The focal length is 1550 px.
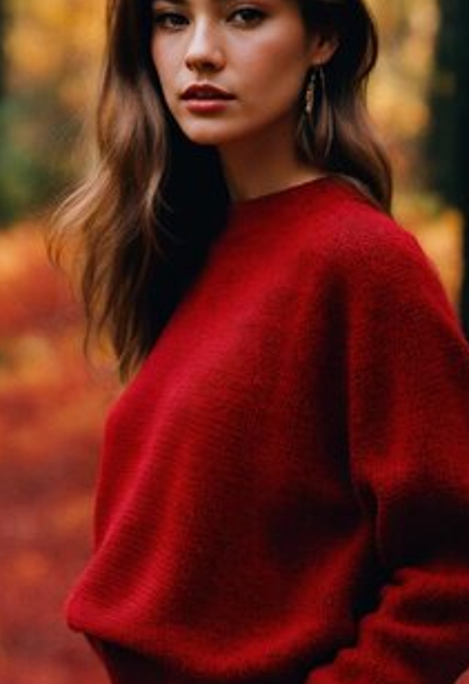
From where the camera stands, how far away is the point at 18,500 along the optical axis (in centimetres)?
1093

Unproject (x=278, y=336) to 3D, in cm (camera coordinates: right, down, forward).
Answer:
(7, -1, 242)

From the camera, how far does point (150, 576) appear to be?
97.0 inches

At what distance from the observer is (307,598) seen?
7.78ft

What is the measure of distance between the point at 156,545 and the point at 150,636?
0.15 meters

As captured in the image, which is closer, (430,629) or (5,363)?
(430,629)

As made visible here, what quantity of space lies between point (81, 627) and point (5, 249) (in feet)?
51.2

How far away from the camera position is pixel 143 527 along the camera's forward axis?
2523 mm

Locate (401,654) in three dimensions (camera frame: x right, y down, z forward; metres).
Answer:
(0.24, 0.45, 2.26)

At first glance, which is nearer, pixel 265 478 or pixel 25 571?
pixel 265 478

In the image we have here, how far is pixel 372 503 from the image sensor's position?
2346 mm

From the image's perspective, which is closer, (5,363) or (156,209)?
(156,209)

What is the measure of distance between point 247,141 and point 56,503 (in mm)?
8363

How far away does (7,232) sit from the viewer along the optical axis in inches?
756

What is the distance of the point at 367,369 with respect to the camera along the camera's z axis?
2311 millimetres

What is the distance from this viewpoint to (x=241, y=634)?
2.39 meters

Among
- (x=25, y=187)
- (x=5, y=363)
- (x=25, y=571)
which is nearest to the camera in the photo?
(x=25, y=571)

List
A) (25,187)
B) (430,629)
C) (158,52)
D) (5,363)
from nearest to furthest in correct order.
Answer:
(430,629), (158,52), (5,363), (25,187)

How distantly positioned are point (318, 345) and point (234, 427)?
18cm

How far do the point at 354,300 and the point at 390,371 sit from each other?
0.41 feet

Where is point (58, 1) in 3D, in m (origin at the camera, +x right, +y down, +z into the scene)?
(-3.34, -6.49, 29.24)

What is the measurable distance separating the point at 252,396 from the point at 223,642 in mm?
377

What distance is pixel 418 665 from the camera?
226 cm
